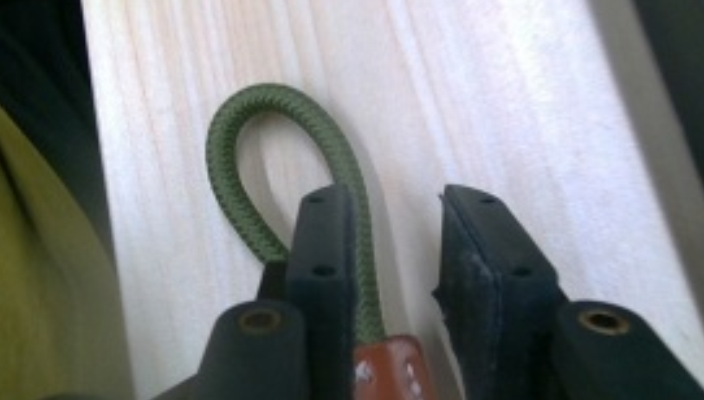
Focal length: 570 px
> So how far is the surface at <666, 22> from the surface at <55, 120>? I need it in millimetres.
224 mm
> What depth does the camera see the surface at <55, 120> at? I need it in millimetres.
236 mm
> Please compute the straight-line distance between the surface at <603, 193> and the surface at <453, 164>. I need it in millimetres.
34 mm
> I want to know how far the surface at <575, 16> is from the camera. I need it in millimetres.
133 mm
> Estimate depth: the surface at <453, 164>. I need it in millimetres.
132 mm
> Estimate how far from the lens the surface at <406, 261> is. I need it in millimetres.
131 mm
